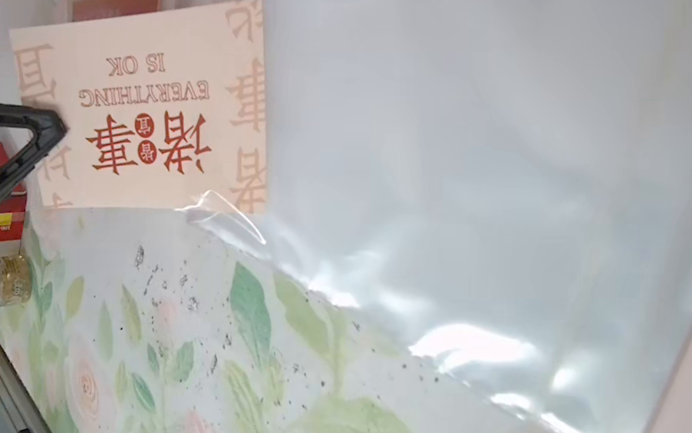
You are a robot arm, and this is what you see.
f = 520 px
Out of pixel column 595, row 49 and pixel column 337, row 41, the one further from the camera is pixel column 337, row 41.
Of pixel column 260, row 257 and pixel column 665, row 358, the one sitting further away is pixel column 260, row 257.
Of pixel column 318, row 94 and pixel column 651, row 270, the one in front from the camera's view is pixel column 651, row 270.
